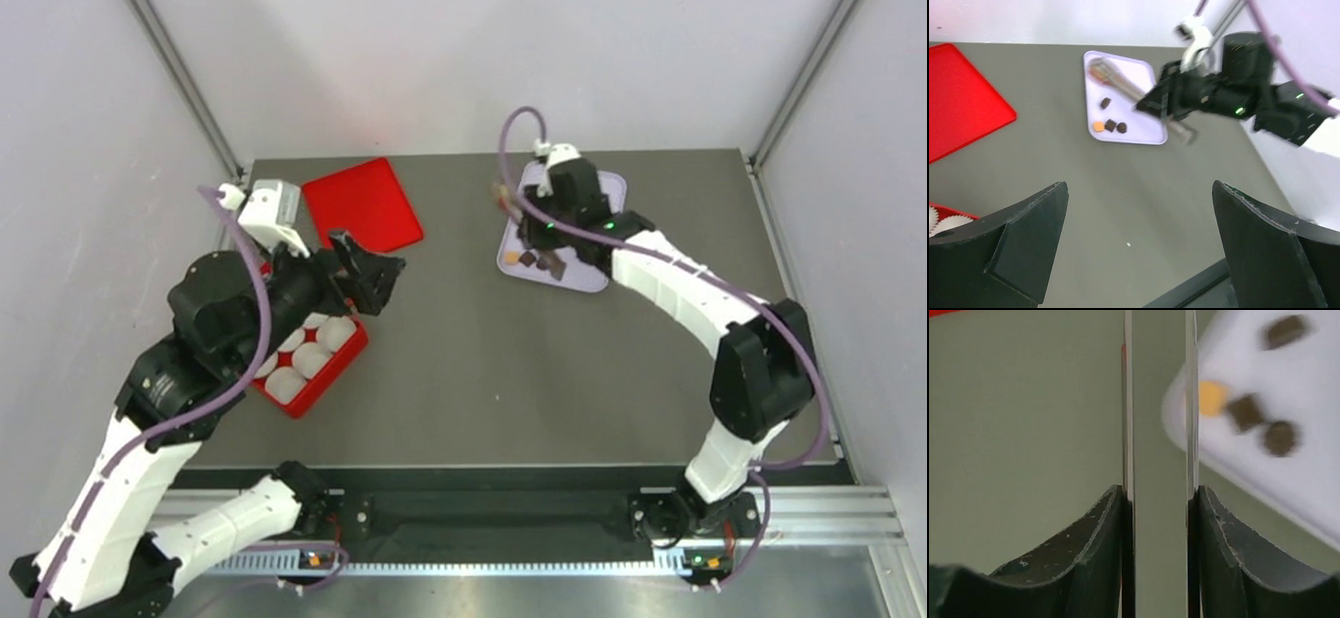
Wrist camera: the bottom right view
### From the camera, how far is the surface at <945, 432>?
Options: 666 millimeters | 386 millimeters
386 millimeters

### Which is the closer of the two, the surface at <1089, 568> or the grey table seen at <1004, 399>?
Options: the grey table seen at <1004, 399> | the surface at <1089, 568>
the surface at <1089, 568>

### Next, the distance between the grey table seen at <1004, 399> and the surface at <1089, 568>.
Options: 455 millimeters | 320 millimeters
320 millimeters

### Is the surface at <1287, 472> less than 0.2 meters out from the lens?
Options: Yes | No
No

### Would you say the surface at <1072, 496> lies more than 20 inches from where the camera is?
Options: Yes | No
No

